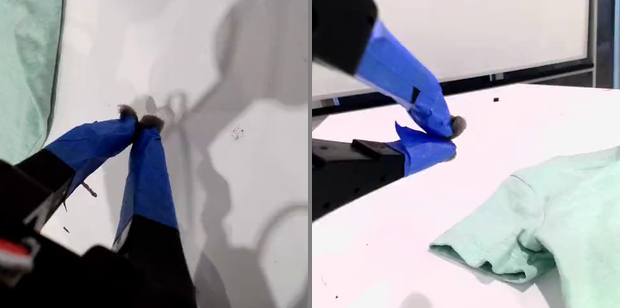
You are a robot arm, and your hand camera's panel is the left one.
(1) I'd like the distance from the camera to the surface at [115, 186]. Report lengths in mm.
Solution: 226 mm
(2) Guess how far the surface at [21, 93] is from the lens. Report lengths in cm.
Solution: 25.0 cm
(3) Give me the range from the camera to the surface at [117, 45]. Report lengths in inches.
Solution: 8.2 in
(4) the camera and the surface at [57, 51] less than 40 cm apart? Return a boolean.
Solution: True
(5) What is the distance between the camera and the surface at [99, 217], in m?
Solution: 0.237 m
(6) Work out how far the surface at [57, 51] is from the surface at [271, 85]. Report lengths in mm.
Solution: 154 mm
